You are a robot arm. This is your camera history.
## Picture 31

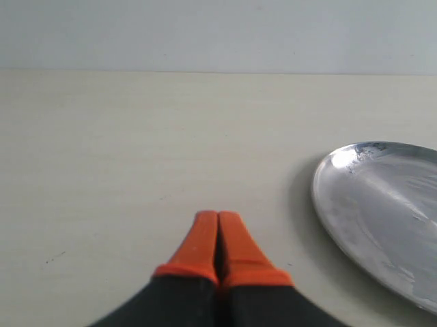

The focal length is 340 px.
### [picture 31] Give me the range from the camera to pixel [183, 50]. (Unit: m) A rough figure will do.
0.61

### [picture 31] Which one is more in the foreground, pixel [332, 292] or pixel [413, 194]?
pixel [332, 292]

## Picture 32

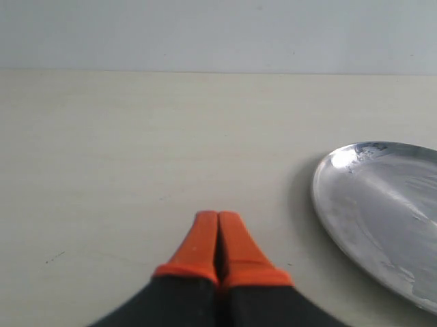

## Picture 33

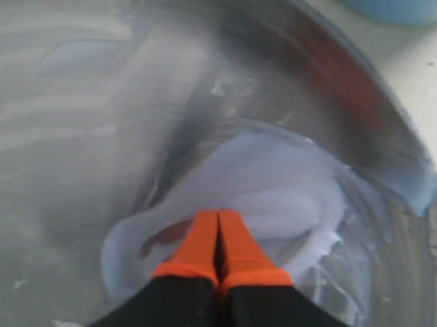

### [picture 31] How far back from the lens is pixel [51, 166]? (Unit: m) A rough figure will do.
0.39

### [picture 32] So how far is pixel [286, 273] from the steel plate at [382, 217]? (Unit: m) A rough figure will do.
0.13

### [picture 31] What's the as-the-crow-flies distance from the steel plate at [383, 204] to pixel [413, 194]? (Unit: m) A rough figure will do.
0.05

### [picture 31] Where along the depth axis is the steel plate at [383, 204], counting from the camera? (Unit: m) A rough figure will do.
0.37

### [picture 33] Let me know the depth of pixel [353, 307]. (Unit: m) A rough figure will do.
0.13

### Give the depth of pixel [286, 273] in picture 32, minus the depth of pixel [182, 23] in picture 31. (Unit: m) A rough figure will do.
-0.29

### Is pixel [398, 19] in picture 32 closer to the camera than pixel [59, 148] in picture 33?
no

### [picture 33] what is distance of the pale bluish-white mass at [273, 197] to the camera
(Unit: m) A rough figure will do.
0.12

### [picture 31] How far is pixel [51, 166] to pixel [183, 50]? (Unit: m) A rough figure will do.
0.33

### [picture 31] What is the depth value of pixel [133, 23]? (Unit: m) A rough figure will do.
0.58

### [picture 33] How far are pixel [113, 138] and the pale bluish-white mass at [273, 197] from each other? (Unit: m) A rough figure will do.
0.06

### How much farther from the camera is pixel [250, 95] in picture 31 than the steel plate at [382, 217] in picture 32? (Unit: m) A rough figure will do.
0.23

